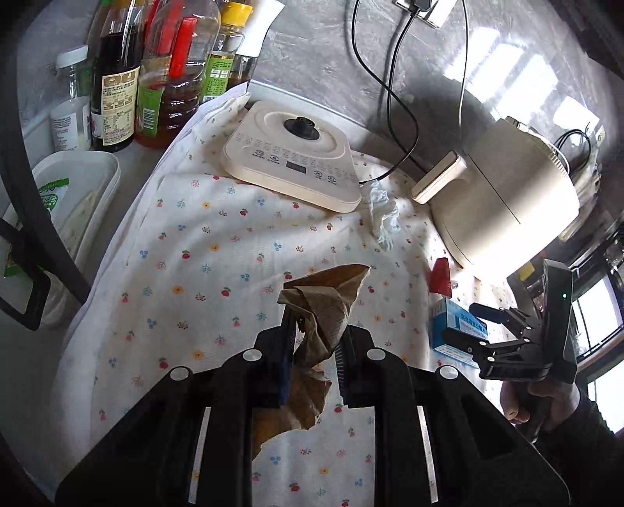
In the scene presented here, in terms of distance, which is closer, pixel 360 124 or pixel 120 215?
pixel 120 215

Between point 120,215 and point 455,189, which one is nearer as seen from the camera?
point 120,215

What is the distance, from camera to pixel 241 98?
1.014 ft

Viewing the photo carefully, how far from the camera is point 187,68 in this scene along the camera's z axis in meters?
0.18

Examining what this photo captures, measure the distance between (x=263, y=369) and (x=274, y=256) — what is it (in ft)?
0.48

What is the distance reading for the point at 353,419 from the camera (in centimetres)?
15.3

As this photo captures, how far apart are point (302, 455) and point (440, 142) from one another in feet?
1.84

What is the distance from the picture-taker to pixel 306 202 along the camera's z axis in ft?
0.87

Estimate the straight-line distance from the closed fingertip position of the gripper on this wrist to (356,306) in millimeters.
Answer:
102

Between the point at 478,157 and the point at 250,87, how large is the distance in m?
0.42

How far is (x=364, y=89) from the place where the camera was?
35.6 centimetres

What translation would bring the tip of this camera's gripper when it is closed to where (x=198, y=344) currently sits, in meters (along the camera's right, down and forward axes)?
(-0.078, 0.030, 0.012)

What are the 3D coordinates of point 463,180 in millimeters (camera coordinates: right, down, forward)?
(258, -118, 336)

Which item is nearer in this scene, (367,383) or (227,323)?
(367,383)

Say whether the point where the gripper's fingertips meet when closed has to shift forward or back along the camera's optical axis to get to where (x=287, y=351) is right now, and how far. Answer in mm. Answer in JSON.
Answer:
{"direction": "back", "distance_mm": 53}

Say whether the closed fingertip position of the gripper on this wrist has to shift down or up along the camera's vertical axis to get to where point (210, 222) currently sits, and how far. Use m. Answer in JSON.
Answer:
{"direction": "up", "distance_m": 0.060}

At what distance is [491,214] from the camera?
0.938ft

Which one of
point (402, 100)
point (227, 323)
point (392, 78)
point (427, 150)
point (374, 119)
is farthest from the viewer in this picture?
point (427, 150)

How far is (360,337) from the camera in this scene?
8.7cm

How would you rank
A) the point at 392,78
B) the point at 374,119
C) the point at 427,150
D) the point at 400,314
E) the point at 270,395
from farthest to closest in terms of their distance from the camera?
the point at 427,150, the point at 374,119, the point at 392,78, the point at 400,314, the point at 270,395

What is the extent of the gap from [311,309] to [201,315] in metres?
0.10

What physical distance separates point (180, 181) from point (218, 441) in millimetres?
216

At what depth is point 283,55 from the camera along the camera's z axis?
1.009ft

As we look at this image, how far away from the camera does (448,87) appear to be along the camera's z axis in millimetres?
326

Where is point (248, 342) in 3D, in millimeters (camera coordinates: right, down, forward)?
(-45, 67, 160)

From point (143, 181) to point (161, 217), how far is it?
6.4 cm

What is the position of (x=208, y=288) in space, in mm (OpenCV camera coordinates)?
(-79, 29, 170)
